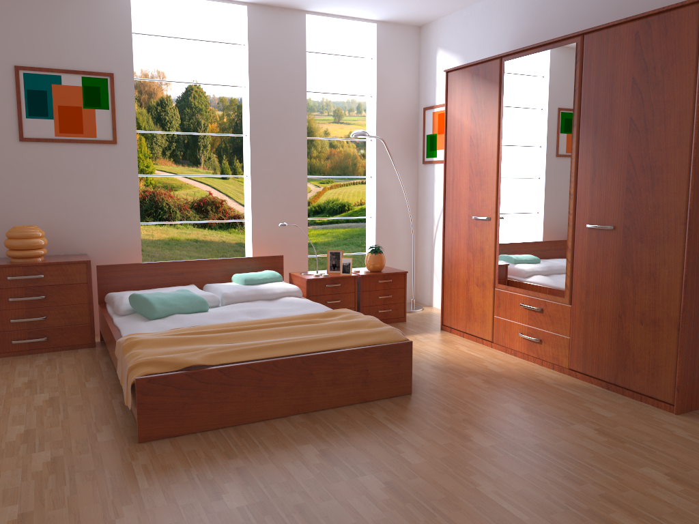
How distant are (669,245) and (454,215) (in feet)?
5.80

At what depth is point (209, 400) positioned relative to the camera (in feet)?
9.17

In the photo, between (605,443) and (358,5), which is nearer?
(605,443)

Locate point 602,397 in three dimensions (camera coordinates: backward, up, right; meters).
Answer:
(-3.25, -0.73, 1.36)

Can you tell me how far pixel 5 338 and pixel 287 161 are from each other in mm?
2510

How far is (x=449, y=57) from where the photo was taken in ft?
17.2

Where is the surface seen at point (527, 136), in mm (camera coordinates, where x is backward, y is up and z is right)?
(-3812, 789, 1120)

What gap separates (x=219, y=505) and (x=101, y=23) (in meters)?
3.70

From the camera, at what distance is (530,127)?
3.78 metres

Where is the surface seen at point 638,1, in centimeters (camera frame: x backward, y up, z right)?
(-358, 154, 171)

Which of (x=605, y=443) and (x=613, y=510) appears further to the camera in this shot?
(x=605, y=443)

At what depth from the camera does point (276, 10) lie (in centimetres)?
498

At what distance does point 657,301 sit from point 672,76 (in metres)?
1.11

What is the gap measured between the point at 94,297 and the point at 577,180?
11.5 ft

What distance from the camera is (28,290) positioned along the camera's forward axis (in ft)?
13.2

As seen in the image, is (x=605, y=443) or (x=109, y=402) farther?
(x=109, y=402)

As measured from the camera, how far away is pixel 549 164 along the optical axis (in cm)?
366

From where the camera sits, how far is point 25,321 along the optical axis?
159 inches

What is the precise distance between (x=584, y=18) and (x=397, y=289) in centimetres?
238

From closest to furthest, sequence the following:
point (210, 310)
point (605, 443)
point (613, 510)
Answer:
point (613, 510)
point (605, 443)
point (210, 310)

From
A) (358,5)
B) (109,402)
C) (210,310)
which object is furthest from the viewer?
(358,5)

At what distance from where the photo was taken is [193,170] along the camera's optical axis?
6.88 m

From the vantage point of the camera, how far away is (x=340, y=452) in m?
2.58
